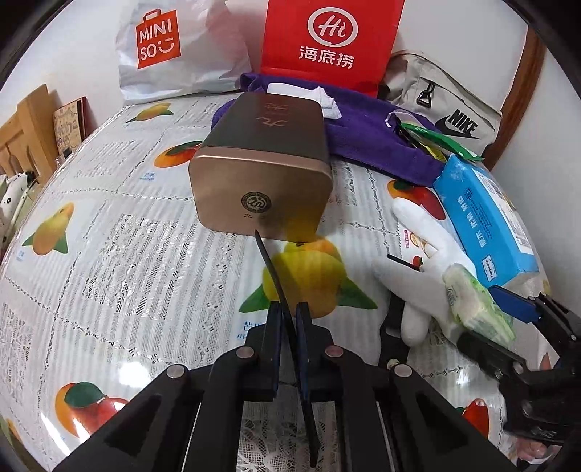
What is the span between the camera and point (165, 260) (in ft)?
0.43

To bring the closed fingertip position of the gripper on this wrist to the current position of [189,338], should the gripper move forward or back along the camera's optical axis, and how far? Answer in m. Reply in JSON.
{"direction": "back", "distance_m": 0.023}

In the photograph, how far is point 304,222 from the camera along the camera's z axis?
5.36 inches

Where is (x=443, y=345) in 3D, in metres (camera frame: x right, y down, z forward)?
(0.115, 0.069, 0.124)

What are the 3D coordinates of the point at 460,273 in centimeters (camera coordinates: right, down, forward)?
(12.4, 1.5, 12.4)

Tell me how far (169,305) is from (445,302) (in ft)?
0.57

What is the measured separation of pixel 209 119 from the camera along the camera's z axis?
243 mm

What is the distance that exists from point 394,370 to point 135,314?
13.5cm

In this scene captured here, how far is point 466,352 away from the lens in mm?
96

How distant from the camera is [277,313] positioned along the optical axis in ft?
0.35

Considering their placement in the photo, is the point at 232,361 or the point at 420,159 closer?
the point at 232,361

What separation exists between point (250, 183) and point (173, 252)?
0.229 ft

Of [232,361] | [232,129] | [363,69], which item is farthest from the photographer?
[363,69]

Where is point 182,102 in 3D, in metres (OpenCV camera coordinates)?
(-0.171, -0.246, 0.274)

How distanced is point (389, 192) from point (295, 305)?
157 mm

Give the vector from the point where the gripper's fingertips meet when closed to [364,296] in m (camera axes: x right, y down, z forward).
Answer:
(0.051, -0.005, 0.009)

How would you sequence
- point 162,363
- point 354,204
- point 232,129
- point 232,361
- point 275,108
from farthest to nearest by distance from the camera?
1. point 354,204
2. point 275,108
3. point 232,129
4. point 162,363
5. point 232,361

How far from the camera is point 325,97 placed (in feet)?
0.72

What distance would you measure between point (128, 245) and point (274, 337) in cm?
12.4

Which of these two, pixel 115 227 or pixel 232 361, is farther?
pixel 115 227

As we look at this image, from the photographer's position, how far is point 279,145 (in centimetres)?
11.2

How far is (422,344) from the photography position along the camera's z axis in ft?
0.41

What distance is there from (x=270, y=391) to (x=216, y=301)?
71 mm

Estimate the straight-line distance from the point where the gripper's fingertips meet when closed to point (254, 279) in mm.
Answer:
27

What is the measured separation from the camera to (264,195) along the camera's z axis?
120 mm

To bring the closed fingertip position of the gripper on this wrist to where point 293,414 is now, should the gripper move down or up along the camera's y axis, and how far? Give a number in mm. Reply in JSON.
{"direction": "down", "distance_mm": 50}

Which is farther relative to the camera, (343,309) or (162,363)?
(343,309)
